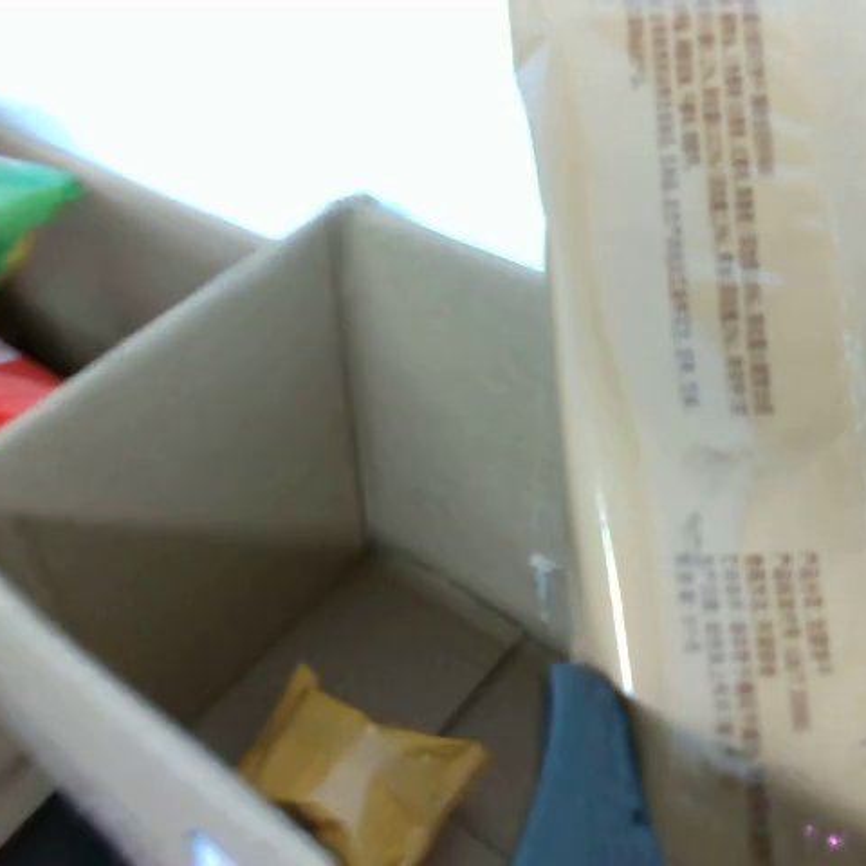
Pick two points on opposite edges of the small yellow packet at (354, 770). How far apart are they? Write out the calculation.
Physical size ≈ 8.0 cm
Endpoints: (269, 719), (443, 823)
Size in pixels = √((443 - 269)² + (823 - 719)²) = 203 px
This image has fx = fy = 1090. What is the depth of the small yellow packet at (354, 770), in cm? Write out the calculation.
Distance = focal length × physical size / size in pixels = 1090 × 8.0 / 203 = 43.0 cm
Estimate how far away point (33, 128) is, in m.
0.50
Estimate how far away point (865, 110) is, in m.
0.14
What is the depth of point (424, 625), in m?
0.47
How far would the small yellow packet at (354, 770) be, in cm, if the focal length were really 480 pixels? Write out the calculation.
Distance = focal length × physical size / size in pixels = 480 × 8.0 / 203 = 18.9 cm
